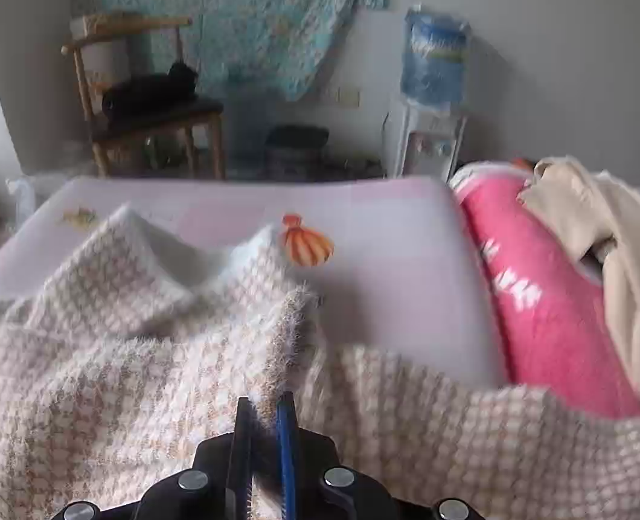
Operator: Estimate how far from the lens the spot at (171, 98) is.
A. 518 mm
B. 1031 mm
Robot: B. 1031 mm
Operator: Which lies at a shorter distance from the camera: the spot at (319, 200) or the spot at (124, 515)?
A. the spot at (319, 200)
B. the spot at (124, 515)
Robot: B. the spot at (124, 515)
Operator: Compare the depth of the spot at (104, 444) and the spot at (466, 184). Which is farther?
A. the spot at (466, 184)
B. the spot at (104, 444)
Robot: A. the spot at (466, 184)
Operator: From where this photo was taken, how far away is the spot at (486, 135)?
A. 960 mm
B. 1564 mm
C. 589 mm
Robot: B. 1564 mm
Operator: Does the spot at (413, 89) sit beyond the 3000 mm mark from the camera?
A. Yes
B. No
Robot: B. No
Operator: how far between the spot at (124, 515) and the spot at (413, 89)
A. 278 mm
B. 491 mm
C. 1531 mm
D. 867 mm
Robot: C. 1531 mm
